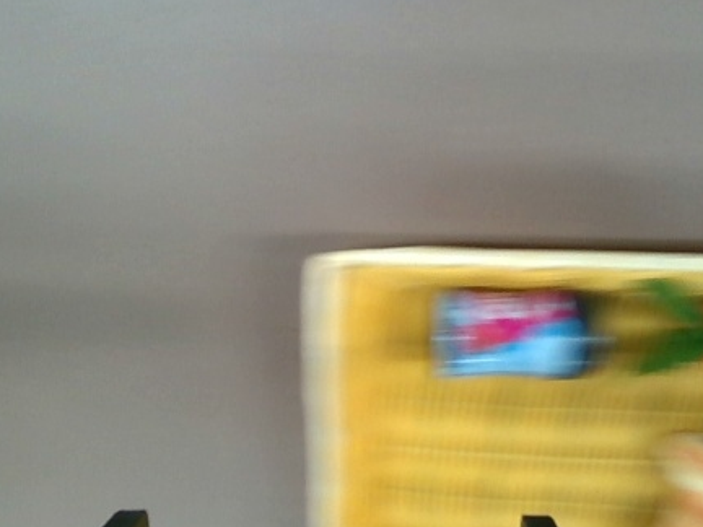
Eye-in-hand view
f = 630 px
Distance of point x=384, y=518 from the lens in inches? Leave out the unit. 15.7
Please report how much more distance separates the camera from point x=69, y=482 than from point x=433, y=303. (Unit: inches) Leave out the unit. 3.1
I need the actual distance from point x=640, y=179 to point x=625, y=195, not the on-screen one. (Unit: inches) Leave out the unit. 0.4
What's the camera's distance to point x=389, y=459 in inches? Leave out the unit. 15.2
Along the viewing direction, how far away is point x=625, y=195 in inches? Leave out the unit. 13.0
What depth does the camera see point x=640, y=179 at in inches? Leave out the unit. 12.9
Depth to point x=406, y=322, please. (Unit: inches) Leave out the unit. 13.9
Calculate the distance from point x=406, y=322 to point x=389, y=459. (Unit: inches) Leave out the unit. 3.7
